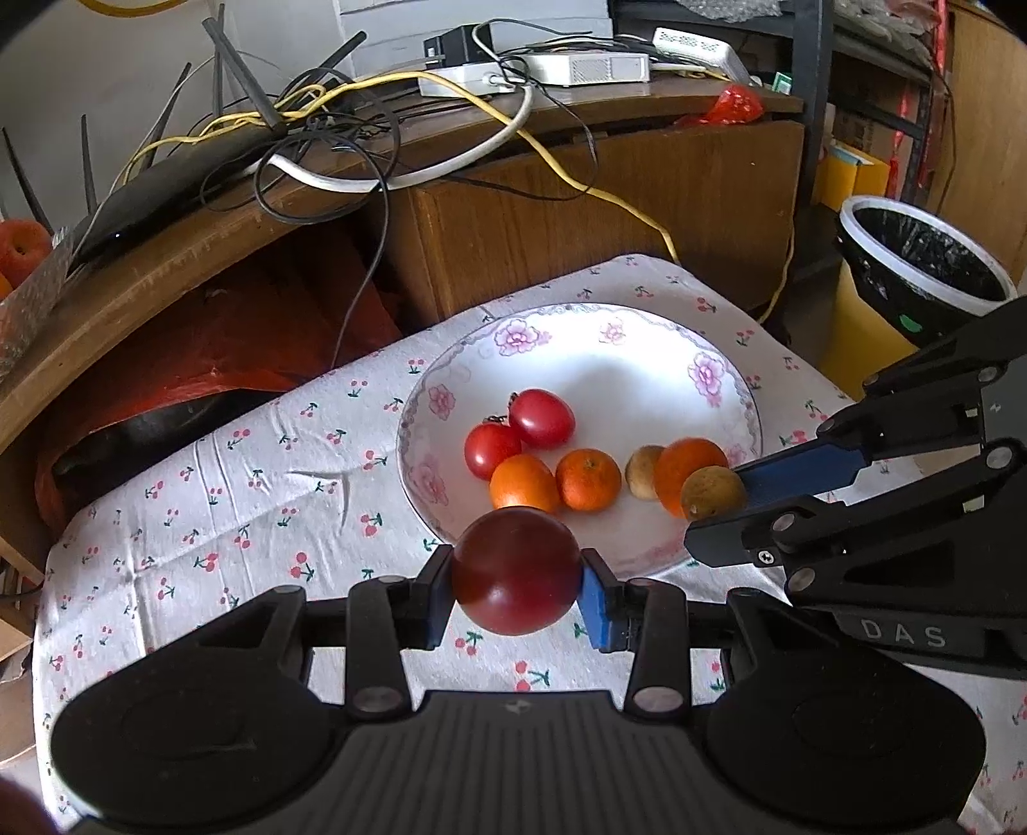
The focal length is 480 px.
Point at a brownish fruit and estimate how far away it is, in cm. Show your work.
Position in the image: (644, 472)
Opposite edges: (639, 498), (646, 445)
Span in pixels = √((646 − 639)² + (498 − 445)²) = 53 px
Real span ≈ 2.5 cm
Distance = focal length × real span / span in pixels = 480 × 2.5 / 53 = 22.6 cm
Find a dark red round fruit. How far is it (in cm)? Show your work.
Position in the image: (517, 566)
Opposite edges: (452, 571), (581, 571)
Span in pixels = 581 − 452 = 129 px
Real span ≈ 3.8 cm
Distance = focal length × real span / span in pixels = 480 × 3.8 / 129 = 14.1 cm
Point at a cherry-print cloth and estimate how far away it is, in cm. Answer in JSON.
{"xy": [212, 487], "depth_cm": 26.2}
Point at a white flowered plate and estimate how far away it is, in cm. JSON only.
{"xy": [578, 317], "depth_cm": 28.7}
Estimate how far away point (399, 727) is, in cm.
5.1
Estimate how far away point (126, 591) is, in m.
0.216
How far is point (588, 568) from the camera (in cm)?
13.6
